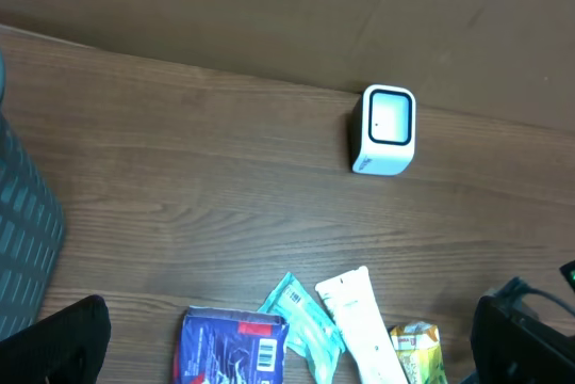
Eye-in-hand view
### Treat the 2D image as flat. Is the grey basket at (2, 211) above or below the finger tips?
above

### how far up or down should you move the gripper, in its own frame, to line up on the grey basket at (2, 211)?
6 centimetres down

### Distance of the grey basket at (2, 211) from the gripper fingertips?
about 29 centimetres

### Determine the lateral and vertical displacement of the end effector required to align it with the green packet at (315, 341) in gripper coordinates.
4 centimetres right, then 29 centimetres down

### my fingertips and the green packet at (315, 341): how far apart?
about 37 centimetres

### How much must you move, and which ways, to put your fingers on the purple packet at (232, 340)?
6 centimetres left, then 24 centimetres down, then 20 centimetres forward

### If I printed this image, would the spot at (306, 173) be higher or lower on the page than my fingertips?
higher

